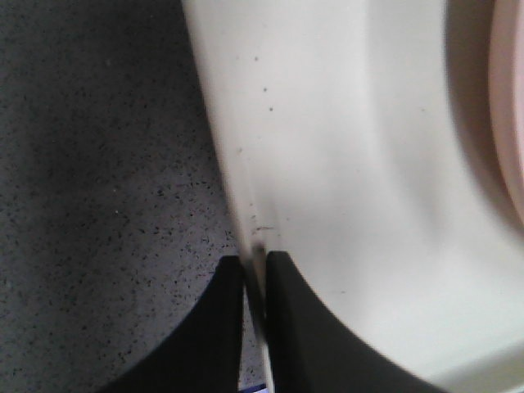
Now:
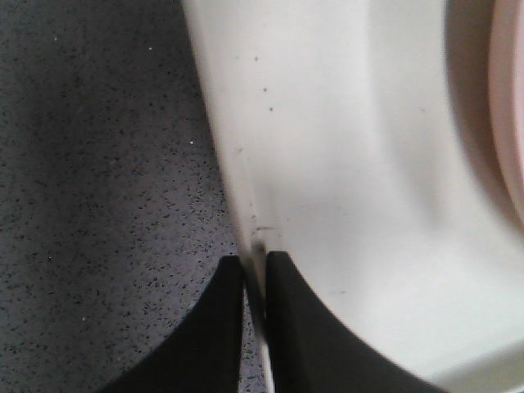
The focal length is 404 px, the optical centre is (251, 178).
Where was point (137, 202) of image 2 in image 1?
[64, 19]
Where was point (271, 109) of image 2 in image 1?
moved
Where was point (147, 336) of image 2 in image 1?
[75, 144]
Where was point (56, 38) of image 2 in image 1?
out of view
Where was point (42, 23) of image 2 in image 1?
out of view
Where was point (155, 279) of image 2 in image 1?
[82, 92]
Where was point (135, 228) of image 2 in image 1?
[62, 43]
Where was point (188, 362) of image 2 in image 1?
on the gripper
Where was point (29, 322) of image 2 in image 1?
out of view
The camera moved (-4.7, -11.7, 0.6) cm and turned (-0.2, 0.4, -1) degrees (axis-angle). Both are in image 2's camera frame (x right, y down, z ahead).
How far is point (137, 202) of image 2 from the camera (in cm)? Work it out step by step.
Same point in image 1: (64, 19)
Lens distortion: small
With the camera's turn undone = (64, 19) rotated by (0.2, -0.4, 1) degrees = (63, 14)
Parallax in y = 14 - 202 = -188 px
Pixels from centre = 14 - 178 = -164 px
Depth = (focal length * move down - pixels from centre * move ahead) / parallax = (404 * (-11.7) - (-164) * 0.6) / (-188) = (-4726.8 - (-98.4)) / (-188) = -4628.4 / (-188) = 24.6 cm
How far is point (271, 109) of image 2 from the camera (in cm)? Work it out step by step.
Same point in image 1: it moved, so can't triangulate
Depth by eye: about 12.6 cm
